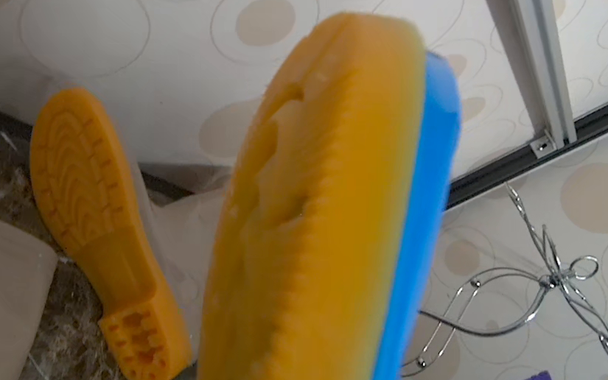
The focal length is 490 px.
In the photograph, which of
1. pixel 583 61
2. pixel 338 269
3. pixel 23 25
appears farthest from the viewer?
pixel 583 61

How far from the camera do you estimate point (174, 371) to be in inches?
15.44

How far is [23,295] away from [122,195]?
0.095 meters

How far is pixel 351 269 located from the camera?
0.225 ft

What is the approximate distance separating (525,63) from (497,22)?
0.363 ft

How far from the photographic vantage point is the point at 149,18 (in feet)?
1.347

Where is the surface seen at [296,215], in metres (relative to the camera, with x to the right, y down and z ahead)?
(-0.001, 0.003, 0.075)

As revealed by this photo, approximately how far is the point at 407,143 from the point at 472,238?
0.850 m

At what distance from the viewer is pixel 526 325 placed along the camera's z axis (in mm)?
806

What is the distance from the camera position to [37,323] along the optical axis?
330mm

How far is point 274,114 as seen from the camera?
10.4 centimetres

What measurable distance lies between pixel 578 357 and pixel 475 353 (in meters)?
0.141

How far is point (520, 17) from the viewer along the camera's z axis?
506 mm

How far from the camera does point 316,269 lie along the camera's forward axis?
0.224 ft

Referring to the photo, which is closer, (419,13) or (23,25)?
(23,25)

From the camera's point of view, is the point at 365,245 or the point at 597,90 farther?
the point at 597,90

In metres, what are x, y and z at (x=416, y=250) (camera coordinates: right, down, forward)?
(0.016, 0.008, 0.072)

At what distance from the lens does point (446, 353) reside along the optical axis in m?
0.853

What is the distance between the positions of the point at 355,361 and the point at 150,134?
50.8cm

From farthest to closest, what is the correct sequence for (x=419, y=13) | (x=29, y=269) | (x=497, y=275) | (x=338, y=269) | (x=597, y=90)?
(x=497, y=275) → (x=597, y=90) → (x=419, y=13) → (x=29, y=269) → (x=338, y=269)

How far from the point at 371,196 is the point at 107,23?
15.58 inches

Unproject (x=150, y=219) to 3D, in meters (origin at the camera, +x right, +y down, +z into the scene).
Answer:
(-0.128, 0.023, 0.402)

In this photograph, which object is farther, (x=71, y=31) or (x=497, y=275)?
(x=497, y=275)
